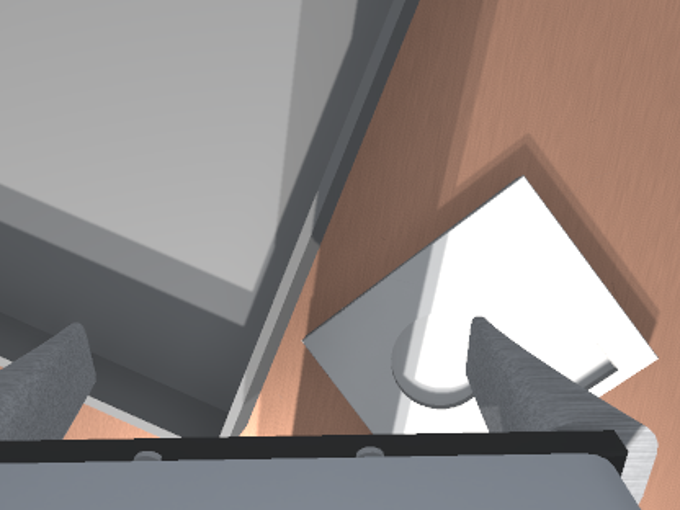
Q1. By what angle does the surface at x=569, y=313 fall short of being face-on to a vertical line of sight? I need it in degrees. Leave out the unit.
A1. 0

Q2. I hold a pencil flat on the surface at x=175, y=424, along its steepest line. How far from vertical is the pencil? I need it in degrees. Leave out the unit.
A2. 1

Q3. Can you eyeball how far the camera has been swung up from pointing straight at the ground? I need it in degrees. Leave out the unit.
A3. 6

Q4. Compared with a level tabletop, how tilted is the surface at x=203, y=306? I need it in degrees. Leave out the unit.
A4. 0

